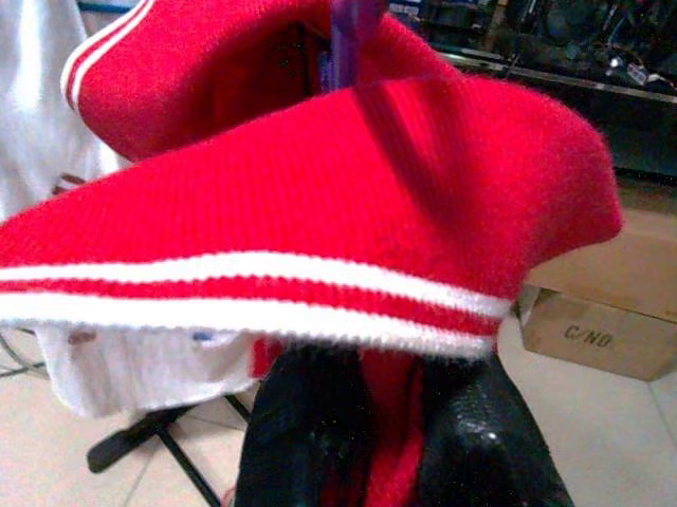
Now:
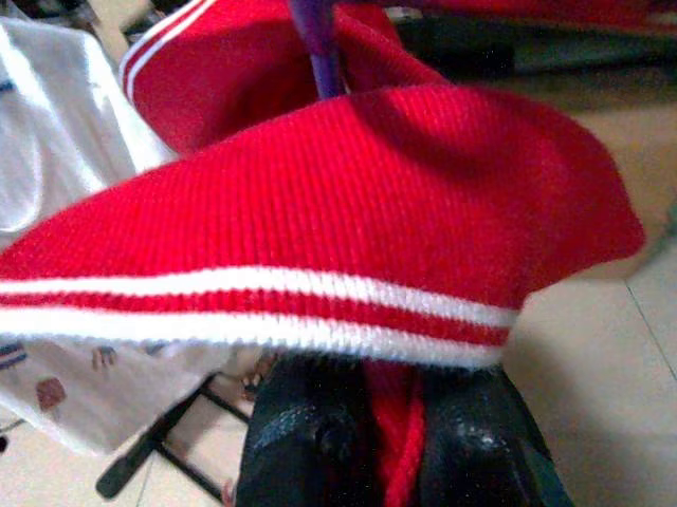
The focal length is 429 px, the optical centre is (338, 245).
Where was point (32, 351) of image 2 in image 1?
hidden
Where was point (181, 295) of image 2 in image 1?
moved
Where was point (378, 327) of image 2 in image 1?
moved
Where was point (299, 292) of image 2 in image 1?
moved
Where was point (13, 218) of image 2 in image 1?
hidden
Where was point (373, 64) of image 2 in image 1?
moved
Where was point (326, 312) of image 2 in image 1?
moved
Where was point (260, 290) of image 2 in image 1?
moved
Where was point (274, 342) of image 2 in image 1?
on the gripper
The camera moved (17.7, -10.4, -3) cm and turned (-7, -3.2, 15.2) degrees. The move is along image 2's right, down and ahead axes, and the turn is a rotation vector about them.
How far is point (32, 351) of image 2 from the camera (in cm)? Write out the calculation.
Match in image 1: hidden, so can't triangulate
Depth by eye ≈ 43.5 cm
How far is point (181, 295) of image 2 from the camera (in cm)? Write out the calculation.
Match in image 1: it moved, so can't triangulate
Depth by eye ≈ 5.1 cm
